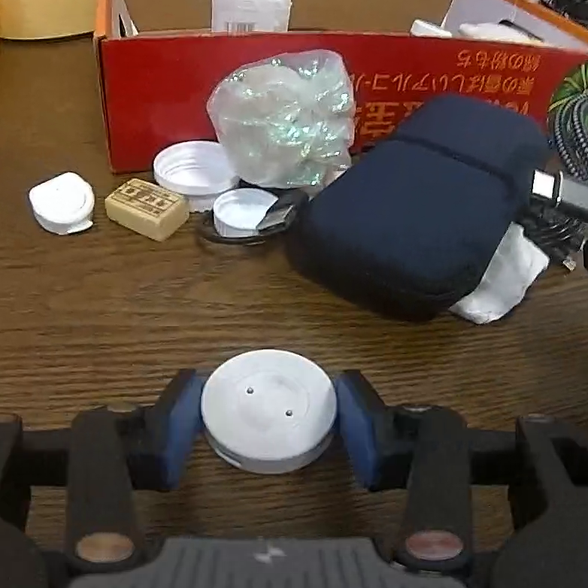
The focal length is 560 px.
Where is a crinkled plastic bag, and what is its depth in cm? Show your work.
Pixel: (283, 119)
Endpoints: (221, 145), (355, 106)
Size in pixels = √((355 - 221)² + (145 - 106)²) = 140 px
Actual size ≈ 5.9 cm
Distance from the camera = focal length × actual size / size in pixels = 560 × 5.9 / 140 = 23.6 cm
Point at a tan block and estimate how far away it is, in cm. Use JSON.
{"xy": [146, 210], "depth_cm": 23.1}
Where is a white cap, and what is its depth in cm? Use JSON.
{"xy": [62, 202], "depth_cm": 23.1}
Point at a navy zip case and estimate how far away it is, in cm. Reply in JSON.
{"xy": [419, 225], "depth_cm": 19.4}
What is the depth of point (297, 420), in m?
0.15
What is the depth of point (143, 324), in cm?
19.6
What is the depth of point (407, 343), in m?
0.20
